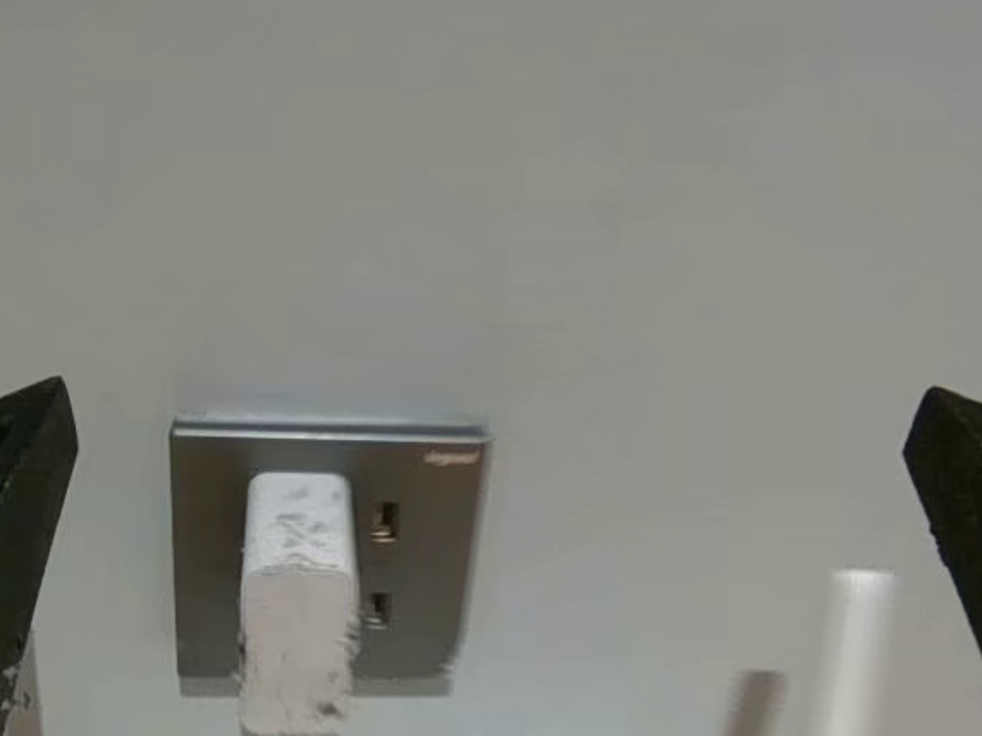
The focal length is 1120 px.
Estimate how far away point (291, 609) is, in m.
0.30
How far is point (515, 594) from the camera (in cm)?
35.3
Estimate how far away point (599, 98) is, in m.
0.29
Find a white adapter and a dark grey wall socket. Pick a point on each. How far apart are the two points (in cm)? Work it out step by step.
White adapter: pixel (296, 570), depth: about 29.5 cm
Dark grey wall socket: pixel (410, 466), depth: about 32.3 cm
Difference across the image: about 4.1 cm
Depth difference = 32.3 - 29.5 = 2.8 cm
Total distance = sqrt(difference across the image^2 + depth difference^2) = sqrt(4.1^2 + 2.8^2) = 5.0 cm
